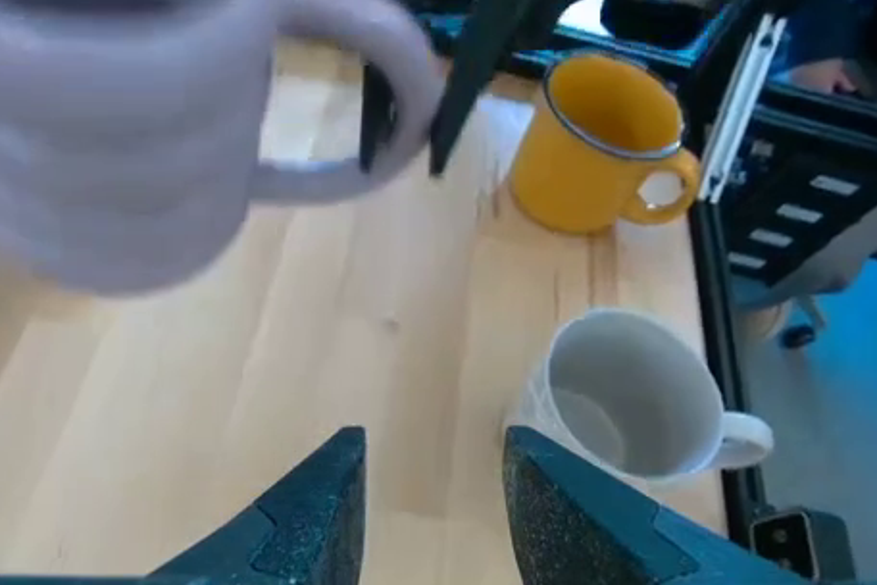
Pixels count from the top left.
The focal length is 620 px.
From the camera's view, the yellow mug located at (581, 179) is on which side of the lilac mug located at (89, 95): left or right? right
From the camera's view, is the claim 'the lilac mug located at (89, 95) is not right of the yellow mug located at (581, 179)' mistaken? no
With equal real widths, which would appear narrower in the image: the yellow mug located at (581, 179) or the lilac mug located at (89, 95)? the yellow mug
